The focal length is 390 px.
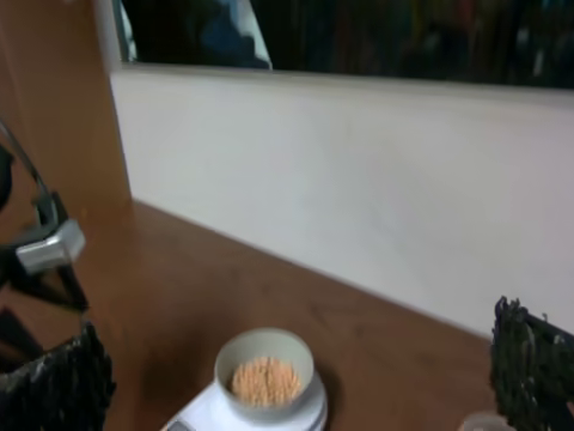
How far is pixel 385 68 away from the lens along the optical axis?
63.0 centimetres

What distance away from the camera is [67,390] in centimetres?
8.2

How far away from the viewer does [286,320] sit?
66.7 cm

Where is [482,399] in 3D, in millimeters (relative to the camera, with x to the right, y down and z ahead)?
(264, 248, 520)

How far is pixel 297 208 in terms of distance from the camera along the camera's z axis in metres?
0.778

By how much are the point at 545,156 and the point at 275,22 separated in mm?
509

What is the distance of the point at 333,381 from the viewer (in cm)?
54.8

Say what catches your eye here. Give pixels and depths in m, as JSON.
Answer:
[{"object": "white wall", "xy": [411, 180], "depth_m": 0.614}, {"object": "bowl", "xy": [264, 377], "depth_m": 0.491}]

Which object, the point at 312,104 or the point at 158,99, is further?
the point at 158,99

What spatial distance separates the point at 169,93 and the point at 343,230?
0.517 meters

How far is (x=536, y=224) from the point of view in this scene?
530mm

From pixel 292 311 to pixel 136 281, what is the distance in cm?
32.2

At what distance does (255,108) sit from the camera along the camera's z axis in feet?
2.480

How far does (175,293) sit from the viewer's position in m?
0.738

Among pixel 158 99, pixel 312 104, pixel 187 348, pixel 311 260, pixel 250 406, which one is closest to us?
pixel 250 406

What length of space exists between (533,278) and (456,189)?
6.59 inches

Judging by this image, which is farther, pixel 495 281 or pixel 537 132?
pixel 495 281

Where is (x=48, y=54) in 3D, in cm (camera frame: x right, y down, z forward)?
(-55.0, -37.1, 88.6)
